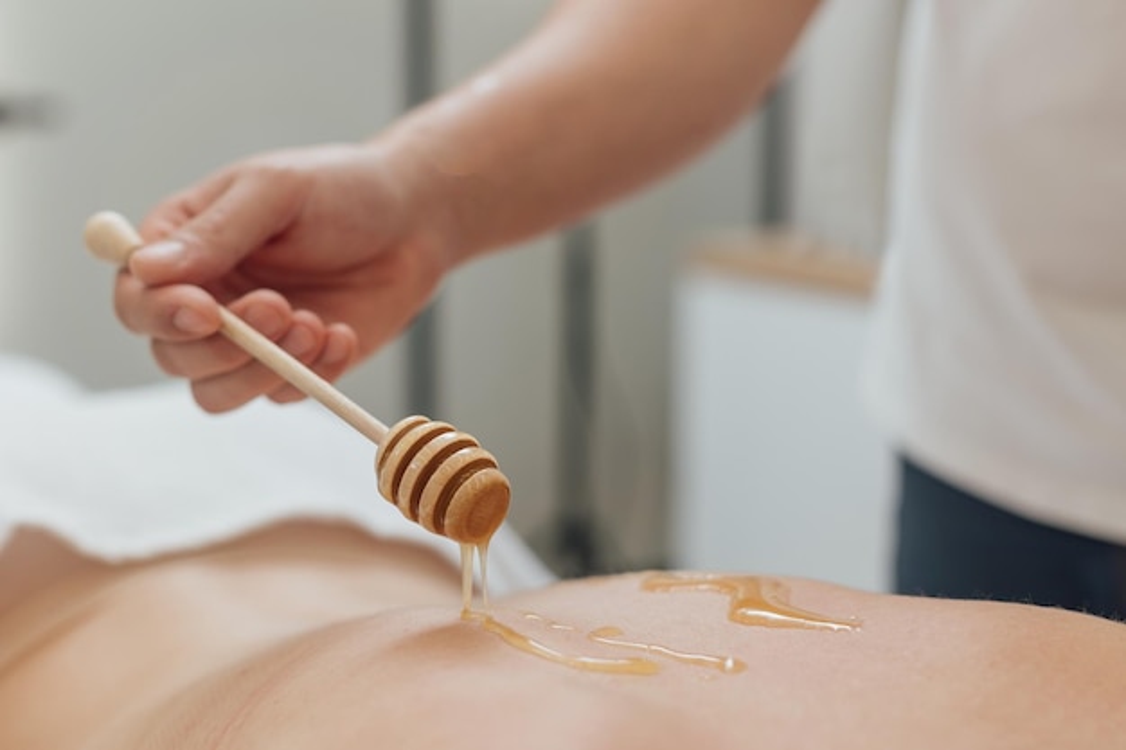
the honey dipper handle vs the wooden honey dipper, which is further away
the honey dipper handle
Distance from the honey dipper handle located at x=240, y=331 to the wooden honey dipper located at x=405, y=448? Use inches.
4.5 inches
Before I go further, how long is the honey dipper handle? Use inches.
4.4 inches
